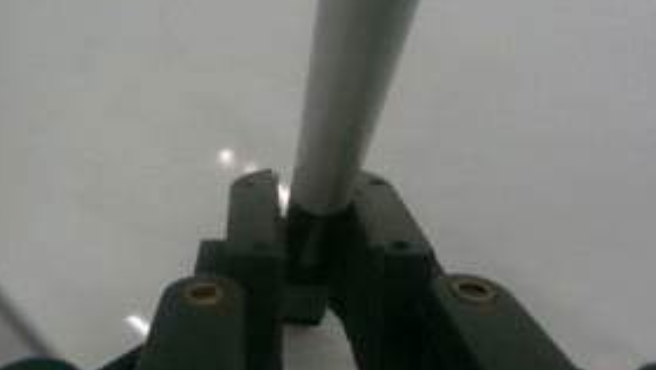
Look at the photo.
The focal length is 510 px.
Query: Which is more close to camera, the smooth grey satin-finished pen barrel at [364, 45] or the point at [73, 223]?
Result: the smooth grey satin-finished pen barrel at [364, 45]
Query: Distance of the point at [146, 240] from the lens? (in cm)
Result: 13.2 cm
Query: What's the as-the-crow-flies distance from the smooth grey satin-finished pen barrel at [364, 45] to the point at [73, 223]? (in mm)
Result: 111 mm
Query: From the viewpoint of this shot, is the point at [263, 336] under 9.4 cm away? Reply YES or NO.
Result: YES
